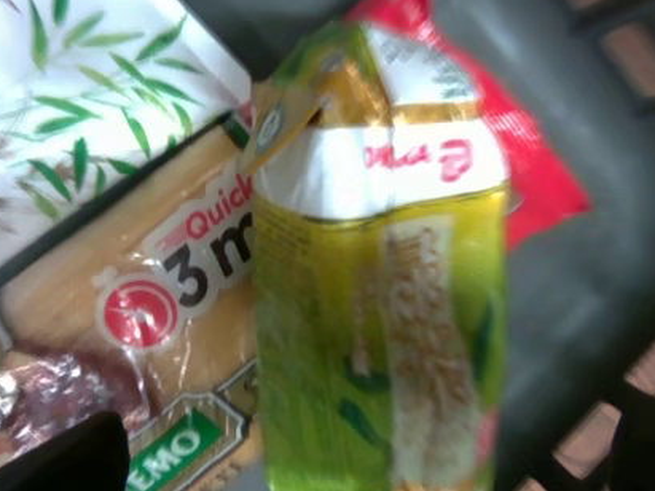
* **measured fingertip distance to the packet located at (37, 75):** 10.9 cm
